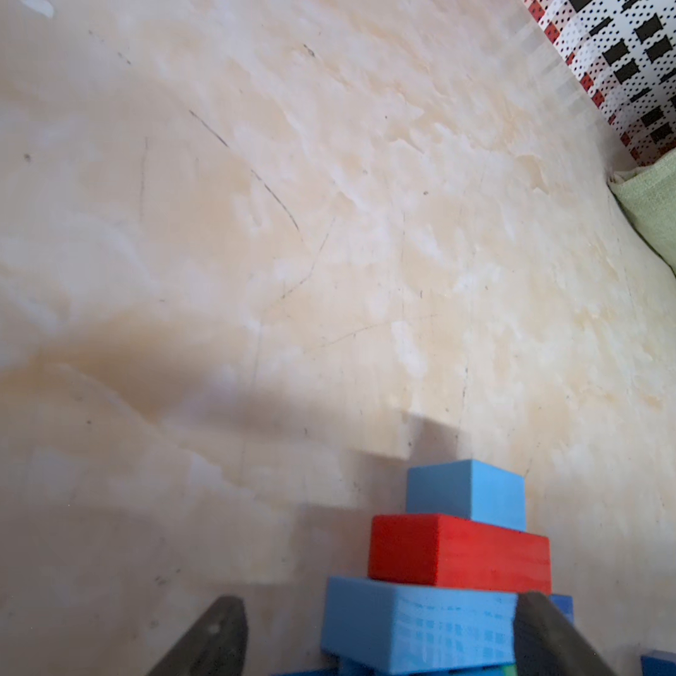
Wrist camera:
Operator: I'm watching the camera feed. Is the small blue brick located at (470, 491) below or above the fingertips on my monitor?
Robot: above
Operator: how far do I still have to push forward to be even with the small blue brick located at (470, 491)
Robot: 0.051 m
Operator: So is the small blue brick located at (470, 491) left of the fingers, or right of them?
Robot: right
